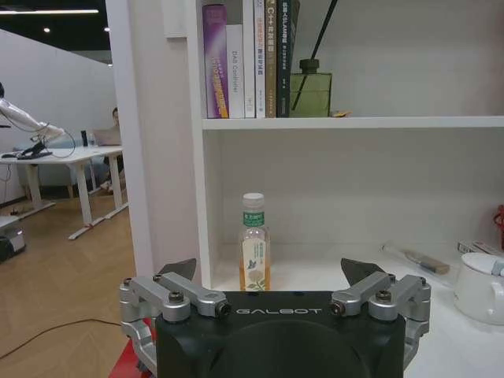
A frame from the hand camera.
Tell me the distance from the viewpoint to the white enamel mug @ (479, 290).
0.524 m, roughly.
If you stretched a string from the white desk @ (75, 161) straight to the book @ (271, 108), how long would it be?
That's roughly 2.746 m.
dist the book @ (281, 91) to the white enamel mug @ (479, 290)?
Roughly 0.495 m in a straight line.
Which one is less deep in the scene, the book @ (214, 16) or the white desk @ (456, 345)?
The white desk, it seems.
